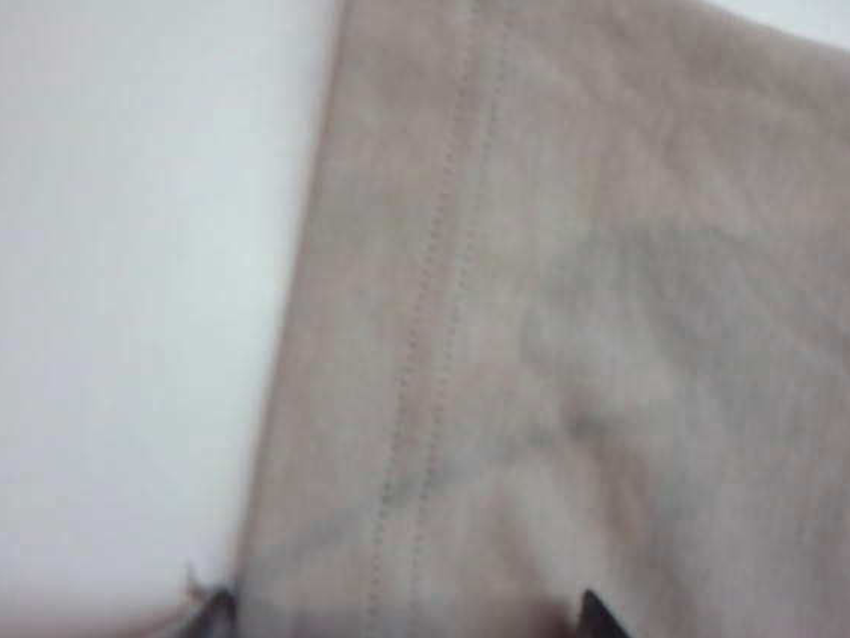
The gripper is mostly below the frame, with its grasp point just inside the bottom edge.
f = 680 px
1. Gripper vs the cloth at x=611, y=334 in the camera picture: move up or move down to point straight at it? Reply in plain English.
To be aimed dead at the cloth, I should move in my camera view up.
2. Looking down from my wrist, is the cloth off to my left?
No.
